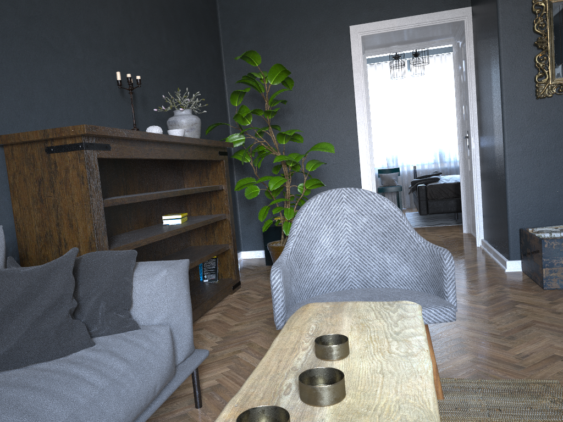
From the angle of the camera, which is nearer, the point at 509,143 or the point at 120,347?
the point at 120,347

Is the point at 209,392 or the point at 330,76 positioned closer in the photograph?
the point at 209,392

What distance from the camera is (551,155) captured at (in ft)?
11.6

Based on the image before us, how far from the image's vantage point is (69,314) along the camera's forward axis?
1.47m

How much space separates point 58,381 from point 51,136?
1.17 metres

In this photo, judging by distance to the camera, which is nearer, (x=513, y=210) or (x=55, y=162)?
(x=55, y=162)

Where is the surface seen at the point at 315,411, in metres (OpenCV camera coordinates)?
(0.05, 0.28, 0.71)

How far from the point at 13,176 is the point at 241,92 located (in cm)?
223

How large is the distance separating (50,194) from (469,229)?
476 cm

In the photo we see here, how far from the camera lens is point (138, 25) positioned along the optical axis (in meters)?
3.48

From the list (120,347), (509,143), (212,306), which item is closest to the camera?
(120,347)

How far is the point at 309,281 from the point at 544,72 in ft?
8.82

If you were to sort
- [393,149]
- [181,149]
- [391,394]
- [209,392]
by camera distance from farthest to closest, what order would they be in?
[393,149], [181,149], [209,392], [391,394]

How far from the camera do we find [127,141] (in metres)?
2.43

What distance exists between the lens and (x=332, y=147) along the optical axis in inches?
147

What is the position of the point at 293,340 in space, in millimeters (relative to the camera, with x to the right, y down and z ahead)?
(26, 253, 1013)

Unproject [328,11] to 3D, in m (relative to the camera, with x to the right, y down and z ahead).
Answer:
(0.47, -2.08, 4.89)

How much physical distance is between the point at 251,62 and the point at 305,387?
3681 mm

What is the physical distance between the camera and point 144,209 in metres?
3.29

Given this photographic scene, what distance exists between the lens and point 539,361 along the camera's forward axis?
207 cm

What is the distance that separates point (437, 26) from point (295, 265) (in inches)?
161

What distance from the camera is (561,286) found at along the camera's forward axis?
10.1 feet

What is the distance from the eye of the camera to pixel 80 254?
84.5 inches
